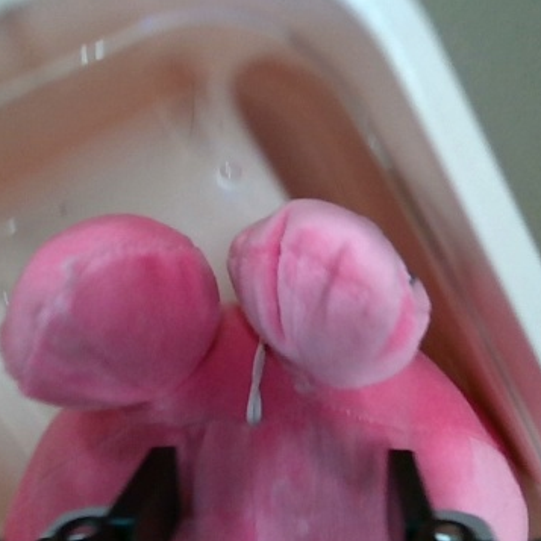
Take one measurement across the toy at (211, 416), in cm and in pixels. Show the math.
Real size ≈ 12.5 cm
Opposite edges: (54, 420), (473, 411)
Size in pixels = √((473 - 54)² + (420 - 411)²) = 419 px
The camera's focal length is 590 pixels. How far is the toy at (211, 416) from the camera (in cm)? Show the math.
Distance from the camera = focal length · real size / size in pixels = 590 · 12.5 / 419 = 17.6 cm
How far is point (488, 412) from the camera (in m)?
0.234
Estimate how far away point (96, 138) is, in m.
0.247
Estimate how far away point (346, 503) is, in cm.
15.8
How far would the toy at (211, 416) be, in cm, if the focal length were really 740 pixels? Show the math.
Distance from the camera = focal length · real size / size in pixels = 740 · 12.5 / 419 = 22.1 cm
